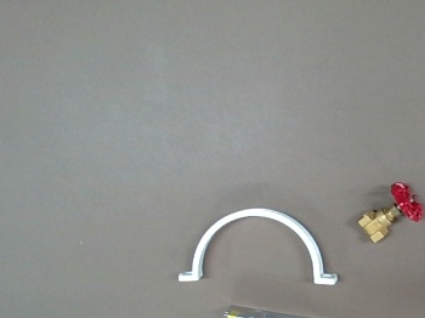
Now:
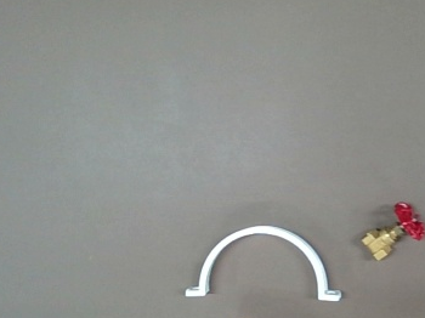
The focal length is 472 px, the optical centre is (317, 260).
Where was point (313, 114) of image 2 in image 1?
[307, 92]
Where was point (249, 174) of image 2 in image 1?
[241, 154]
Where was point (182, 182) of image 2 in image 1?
[173, 164]
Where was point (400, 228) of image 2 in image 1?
[397, 209]
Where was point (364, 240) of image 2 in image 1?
[361, 222]
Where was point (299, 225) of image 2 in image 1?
[293, 206]
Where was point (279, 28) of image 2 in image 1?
[270, 2]
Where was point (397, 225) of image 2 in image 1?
[394, 206]
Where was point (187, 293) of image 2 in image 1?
[180, 278]
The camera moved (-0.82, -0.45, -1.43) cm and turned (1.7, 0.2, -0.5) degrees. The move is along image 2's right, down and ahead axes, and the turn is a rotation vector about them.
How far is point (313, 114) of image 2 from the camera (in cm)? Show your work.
Match in image 1: (307, 92)
Lens distortion: small
Without the rotation = (307, 92) rotated by (-1.7, -0.2, 0.5) degrees = (307, 108)
Disparity in x = 307 - 313 = -6 px, too small to triangulate
Depth by eye ≈ 58.1 cm
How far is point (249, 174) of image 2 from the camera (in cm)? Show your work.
Match in image 1: (241, 154)
Lens distortion: small
Without the rotation = (241, 154) rotated by (-1.7, -0.2, 0.5) degrees = (241, 168)
Disparity in x = 241 - 249 = -8 px, too small to triangulate
Depth by eye ≈ 59.8 cm
